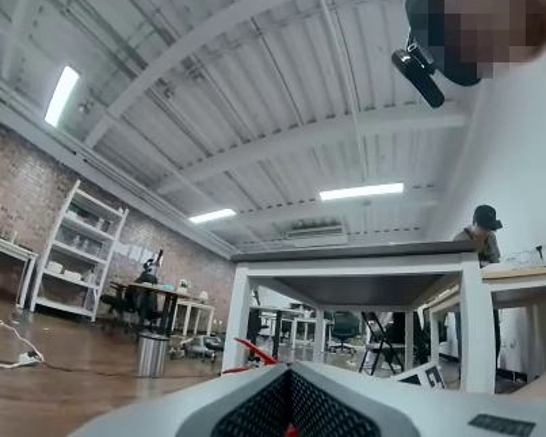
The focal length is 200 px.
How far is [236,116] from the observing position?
2700 millimetres

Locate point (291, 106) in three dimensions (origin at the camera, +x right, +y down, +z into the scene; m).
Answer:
(0.216, -1.397, 2.466)

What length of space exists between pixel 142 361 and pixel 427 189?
14.827 ft

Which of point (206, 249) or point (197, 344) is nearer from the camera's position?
point (197, 344)

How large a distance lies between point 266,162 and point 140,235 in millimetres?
2960

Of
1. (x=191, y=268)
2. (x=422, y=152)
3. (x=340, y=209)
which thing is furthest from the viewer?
(x=191, y=268)

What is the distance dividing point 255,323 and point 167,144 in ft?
10.386

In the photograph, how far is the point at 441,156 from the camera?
2.538 m

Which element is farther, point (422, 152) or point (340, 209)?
point (340, 209)

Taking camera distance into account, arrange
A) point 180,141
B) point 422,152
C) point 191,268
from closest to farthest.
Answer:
point 422,152 → point 180,141 → point 191,268

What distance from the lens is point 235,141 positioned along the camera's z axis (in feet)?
10.177

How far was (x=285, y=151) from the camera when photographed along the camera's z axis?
278.3 centimetres

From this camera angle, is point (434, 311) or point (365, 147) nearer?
point (434, 311)

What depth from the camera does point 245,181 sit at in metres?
3.931

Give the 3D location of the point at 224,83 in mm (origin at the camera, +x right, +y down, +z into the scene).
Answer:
(-588, -1622, 2303)

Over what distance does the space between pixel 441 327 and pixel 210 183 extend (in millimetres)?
5168

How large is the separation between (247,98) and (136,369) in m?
2.992

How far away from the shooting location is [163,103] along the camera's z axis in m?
2.561

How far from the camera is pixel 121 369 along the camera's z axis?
1.051 meters

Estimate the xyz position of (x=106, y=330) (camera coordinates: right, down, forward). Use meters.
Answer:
(-2.533, 1.523, 2.310)

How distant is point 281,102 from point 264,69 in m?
0.446

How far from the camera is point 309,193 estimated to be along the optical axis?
398.5 cm

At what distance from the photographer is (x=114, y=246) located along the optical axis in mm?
2916
